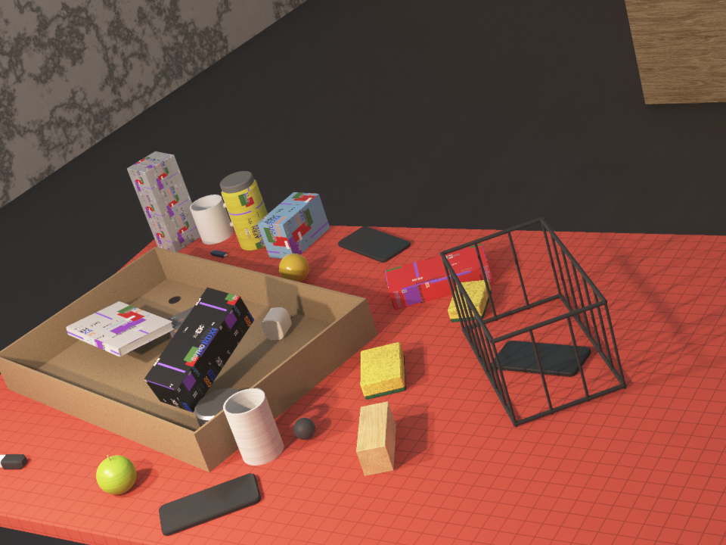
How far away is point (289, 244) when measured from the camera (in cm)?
275.0

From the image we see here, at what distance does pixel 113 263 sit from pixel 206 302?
2175 mm

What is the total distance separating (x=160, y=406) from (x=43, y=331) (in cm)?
36.8

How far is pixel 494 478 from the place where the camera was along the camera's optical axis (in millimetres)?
2007

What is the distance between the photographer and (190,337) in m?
2.351

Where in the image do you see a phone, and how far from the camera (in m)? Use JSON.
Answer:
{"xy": [209, 504], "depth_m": 2.129}

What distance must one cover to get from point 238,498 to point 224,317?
0.354m

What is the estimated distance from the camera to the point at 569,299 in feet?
7.605

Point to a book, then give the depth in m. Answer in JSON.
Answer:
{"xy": [119, 328], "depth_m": 2.588}

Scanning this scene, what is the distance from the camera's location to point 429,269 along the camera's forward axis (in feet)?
8.230

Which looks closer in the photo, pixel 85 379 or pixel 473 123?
pixel 85 379

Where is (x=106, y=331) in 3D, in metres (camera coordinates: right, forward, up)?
(-0.468, 2.585, -0.108)

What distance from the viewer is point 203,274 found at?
2734 mm

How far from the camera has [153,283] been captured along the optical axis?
2.824 m

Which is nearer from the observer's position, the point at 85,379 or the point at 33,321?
the point at 85,379

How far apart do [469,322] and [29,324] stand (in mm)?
2361

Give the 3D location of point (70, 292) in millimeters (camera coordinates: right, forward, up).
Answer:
(-906, 4398, -62)

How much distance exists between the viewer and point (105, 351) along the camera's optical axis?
2.652m

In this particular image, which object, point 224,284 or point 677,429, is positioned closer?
point 677,429
